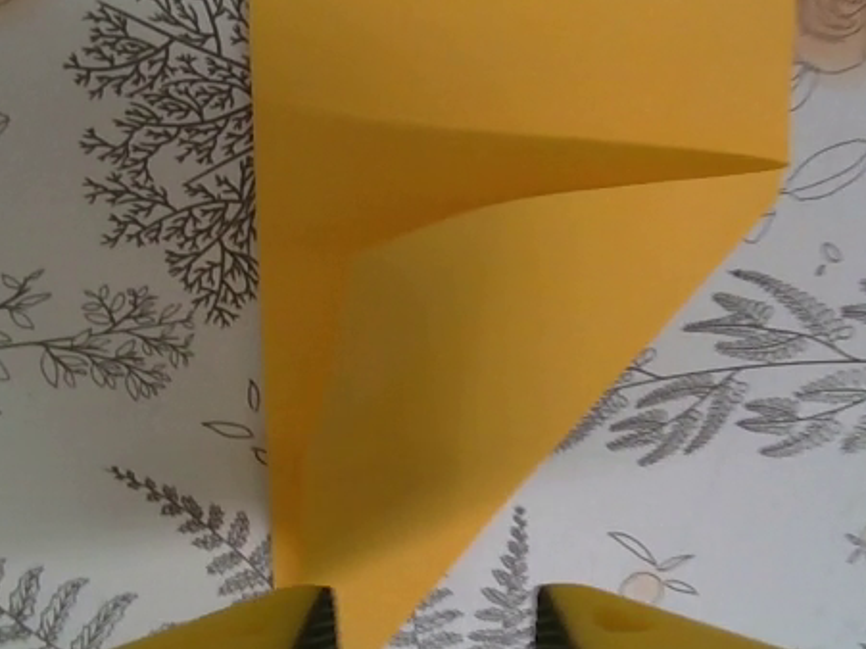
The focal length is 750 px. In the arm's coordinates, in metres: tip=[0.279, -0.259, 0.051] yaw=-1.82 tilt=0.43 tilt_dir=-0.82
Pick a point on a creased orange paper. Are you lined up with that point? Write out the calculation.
Creased orange paper: pixel (519, 81)
Spot straight below the gripper: (387, 530)
Gap right in the image ≈ 0.024 m
Gap up in the image ≈ 0.074 m
Image right, in the arm's axes = (cos(yaw), sin(yaw)) = (cos(-1.82), sin(-1.82)) = (-0.247, -0.969)
Image up, in the arm's axes = (-sin(yaw), cos(yaw)) = (0.969, -0.247)
Move = gap right * image right + gap up * image up = 0.024 * (-0.247, -0.969) + 0.074 * (0.969, -0.247) = (0.066, -0.042) m
New position = tip + move = (0.279, -0.259) + (0.066, -0.042) = (0.345, -0.301) m
Distance to move = sqrt(0.066^2 + (-0.042)^2) = 0.078 m
Lined up (within 0.02 m)? 0.078 >= 0.02, so no
